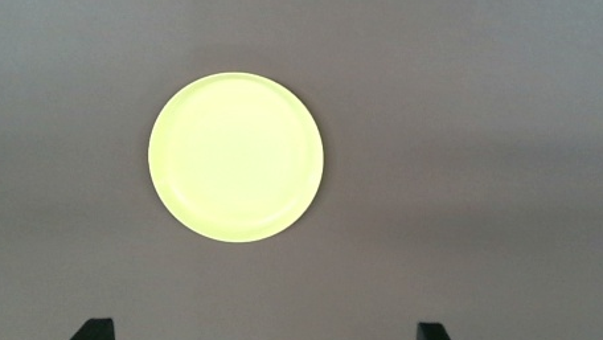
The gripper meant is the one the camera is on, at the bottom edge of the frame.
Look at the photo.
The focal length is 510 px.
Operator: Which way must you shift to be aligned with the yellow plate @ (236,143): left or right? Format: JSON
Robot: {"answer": "left"}
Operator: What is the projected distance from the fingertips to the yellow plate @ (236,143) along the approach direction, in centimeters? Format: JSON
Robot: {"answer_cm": 40}
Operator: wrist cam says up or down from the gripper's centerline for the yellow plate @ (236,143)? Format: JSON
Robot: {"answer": "up"}
